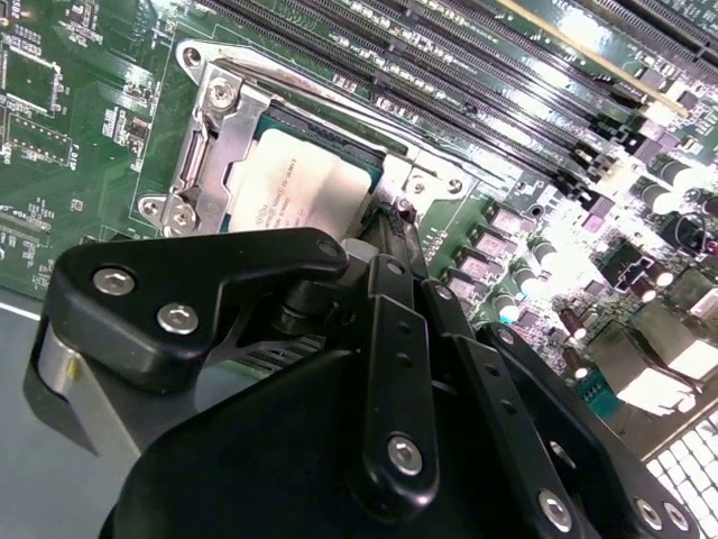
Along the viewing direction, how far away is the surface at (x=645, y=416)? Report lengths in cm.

about 18.2 centimeters

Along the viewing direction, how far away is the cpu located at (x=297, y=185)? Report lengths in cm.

about 15.0 centimeters

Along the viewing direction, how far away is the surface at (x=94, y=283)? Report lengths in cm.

about 7.2 centimeters

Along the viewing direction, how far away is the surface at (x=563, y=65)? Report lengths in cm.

about 13.4 centimeters

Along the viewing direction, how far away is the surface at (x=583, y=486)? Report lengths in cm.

about 9.1 centimeters

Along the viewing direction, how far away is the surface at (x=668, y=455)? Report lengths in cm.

about 16.9 centimeters

